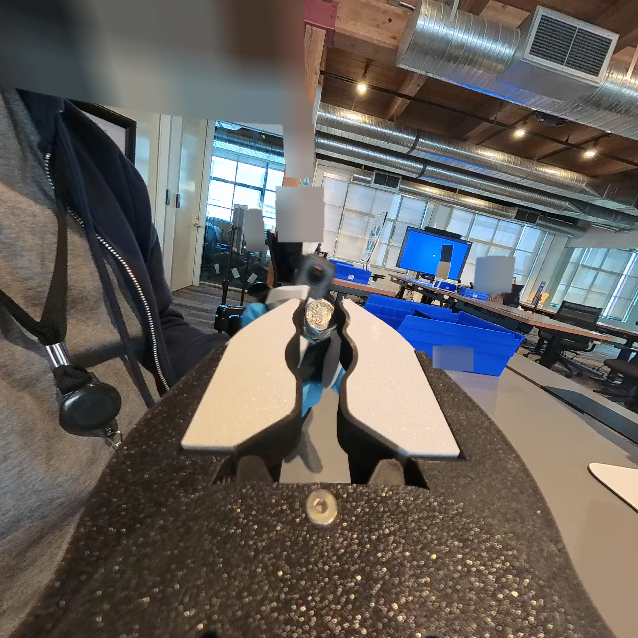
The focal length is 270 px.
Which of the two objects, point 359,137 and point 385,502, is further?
point 359,137

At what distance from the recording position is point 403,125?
4.081 m

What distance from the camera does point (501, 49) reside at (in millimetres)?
2051

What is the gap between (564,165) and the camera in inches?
175.39

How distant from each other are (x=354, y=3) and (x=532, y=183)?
3.945 m

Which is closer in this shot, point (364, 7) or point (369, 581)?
point (369, 581)

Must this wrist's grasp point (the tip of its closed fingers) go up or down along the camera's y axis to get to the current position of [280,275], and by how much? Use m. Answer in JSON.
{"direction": "up", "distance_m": 0.043}

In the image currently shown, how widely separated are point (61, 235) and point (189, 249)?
13.143 ft

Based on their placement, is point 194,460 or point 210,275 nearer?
point 194,460

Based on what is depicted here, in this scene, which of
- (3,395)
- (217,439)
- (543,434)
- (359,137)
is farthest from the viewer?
(359,137)

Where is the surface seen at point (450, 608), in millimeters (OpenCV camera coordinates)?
(19, 43, 40)

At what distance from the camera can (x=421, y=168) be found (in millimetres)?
4816

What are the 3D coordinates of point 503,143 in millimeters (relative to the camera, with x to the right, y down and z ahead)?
(2909, -2767, 4218)

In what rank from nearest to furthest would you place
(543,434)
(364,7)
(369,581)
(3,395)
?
(369,581) → (3,395) → (543,434) → (364,7)

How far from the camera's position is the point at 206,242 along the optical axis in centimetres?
434.8

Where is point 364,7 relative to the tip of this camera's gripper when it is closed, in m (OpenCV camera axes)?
(0.405, -2.800, 2.270)

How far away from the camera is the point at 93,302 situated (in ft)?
0.694

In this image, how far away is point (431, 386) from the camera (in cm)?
8.2

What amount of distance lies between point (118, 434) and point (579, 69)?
341.0 cm

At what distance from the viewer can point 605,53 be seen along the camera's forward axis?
1.989m

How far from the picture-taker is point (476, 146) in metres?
4.203

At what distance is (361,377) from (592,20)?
429.4 cm

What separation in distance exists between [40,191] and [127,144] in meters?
0.640

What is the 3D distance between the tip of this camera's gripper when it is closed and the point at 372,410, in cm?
8.0

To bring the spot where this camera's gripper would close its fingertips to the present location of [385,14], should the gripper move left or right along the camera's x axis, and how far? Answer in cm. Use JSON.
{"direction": "right", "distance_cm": 60.3}

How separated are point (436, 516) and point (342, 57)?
4.609m

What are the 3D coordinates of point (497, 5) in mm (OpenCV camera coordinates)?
(1610, -2832, 2418)
